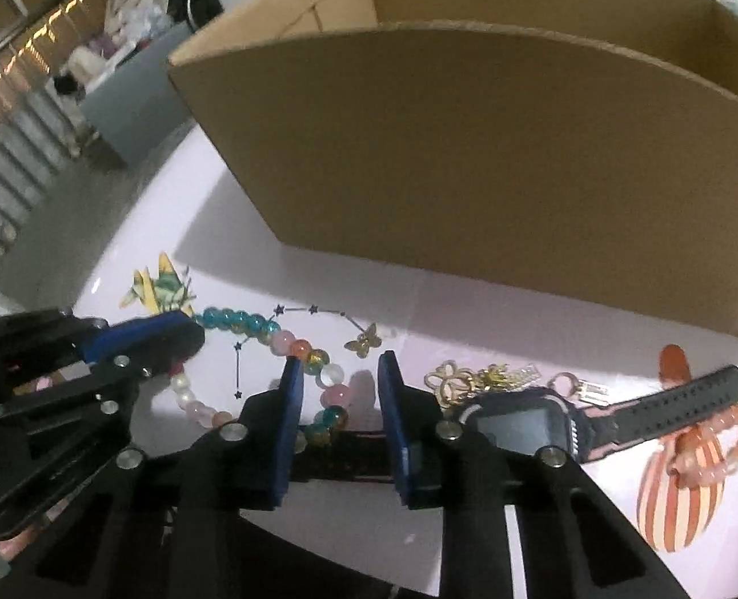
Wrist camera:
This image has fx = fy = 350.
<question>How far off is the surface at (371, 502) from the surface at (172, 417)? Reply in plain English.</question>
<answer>The vector from the surface at (172, 417) to the surface at (371, 502) has a length of 4.2 inches.</answer>
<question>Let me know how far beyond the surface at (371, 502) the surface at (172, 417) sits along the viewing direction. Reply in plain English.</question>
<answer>The distance from the camera to the surface at (172, 417) minus the distance to the surface at (371, 502) comes out to 1.2 inches.</answer>
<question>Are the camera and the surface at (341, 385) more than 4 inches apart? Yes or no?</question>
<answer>yes</answer>
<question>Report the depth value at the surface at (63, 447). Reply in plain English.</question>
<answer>Relative to the camera, the surface at (63, 447) sits at a depth of 2.7 inches.</answer>
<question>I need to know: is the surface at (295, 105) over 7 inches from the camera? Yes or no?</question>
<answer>no</answer>
